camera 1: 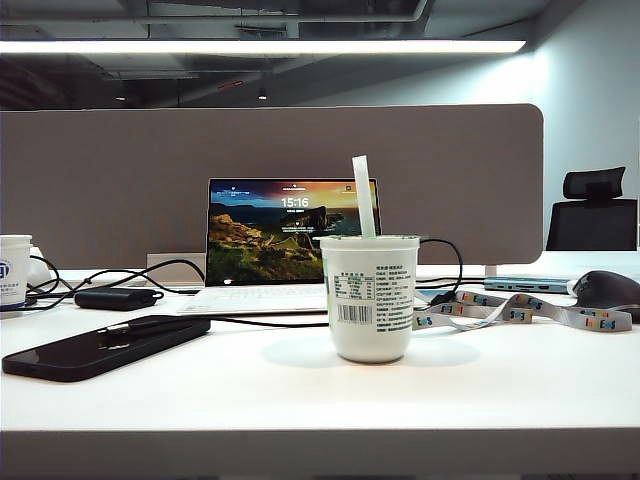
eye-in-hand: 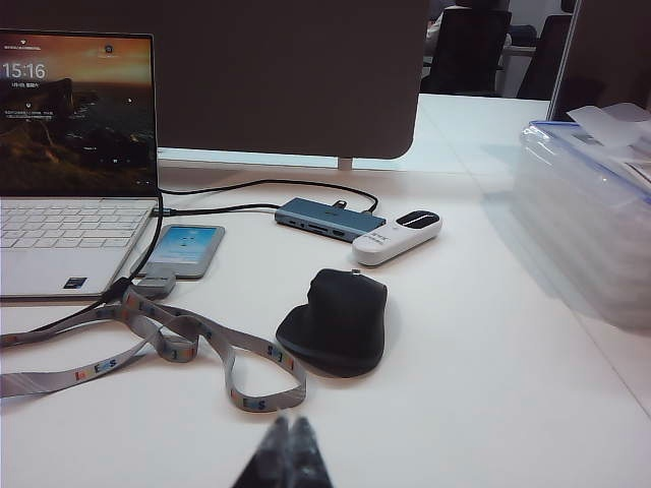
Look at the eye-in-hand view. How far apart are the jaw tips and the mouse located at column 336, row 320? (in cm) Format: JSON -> {"estimate_cm": 23.8}
